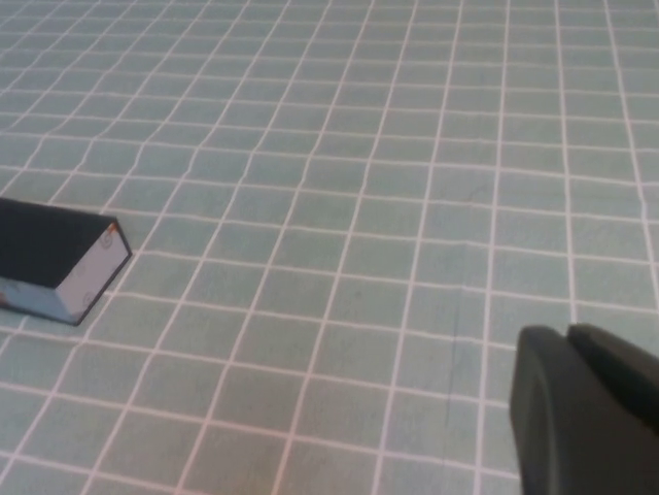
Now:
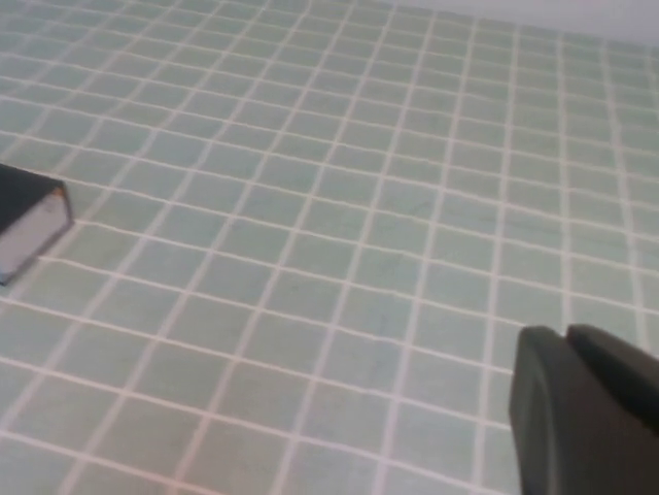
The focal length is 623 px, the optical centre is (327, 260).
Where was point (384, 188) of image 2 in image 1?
[436, 176]
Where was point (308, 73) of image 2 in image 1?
[341, 67]
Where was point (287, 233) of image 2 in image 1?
[342, 238]
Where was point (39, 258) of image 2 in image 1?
[105, 294]
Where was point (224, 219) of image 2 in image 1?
[277, 231]
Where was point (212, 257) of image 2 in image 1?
[270, 272]
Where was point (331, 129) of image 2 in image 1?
[372, 122]
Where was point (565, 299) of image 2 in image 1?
[652, 272]
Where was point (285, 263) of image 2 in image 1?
[344, 270]
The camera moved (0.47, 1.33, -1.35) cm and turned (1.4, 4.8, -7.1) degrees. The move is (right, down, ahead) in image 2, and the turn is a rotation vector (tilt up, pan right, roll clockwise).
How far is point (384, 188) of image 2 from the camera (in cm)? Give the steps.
Same point in image 1: (436, 176)
Lens distortion: small
Corrected for the turn = (436, 176) rotated by (-1.4, -4.8, 7.1) degrees = (391, 203)
Disparity in y = 203 - 188 = 15 px
Pixels from centre = 203 - 260 = -57 px
Depth = (focal length * move down - pixels from centre * move ahead) / disparity = (623 * 1.33 - (-57) * (-1.35)) / 15 = (828.59 - 76.95) / 15 = 751.64 / 15 = 50.1 cm
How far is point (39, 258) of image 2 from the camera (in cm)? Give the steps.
Same point in image 1: (105, 294)
Lens distortion: small
Corrected for the turn = (105, 294) rotated by (-1.4, -4.8, 7.1) degrees = (40, 279)
Disparity in y = 279 - 258 = 21 px
Pixels from centre = 279 - 260 = 19 px
Depth = (focal length * move down - pixels from centre * move ahead) / disparity = (623 * 1.33 - 19 * (-1.35)) / 21 = (828.59 - (-25.65)) / 21 = 854.24 / 21 = 40.7 cm
